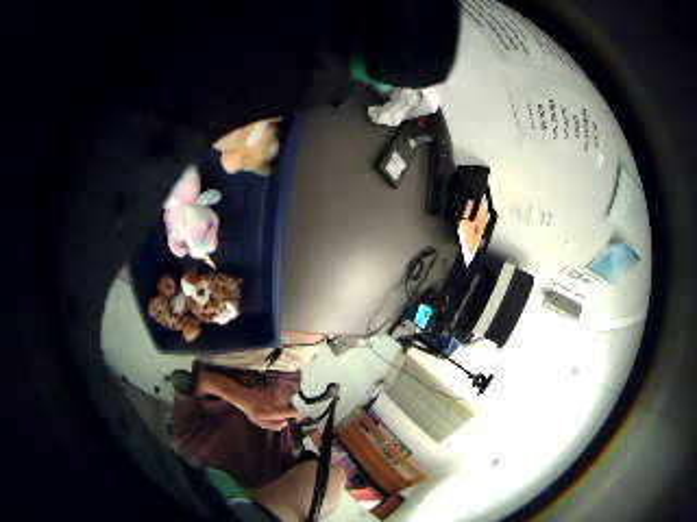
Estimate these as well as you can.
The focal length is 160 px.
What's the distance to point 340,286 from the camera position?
The depth is 397 millimetres.
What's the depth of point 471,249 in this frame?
550 millimetres, roughly.
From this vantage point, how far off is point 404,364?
It's roughly 2180 millimetres from the lens.
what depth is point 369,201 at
I'd estimate 377 millimetres.
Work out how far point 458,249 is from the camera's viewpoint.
The camera is 702 millimetres from point 458,249.
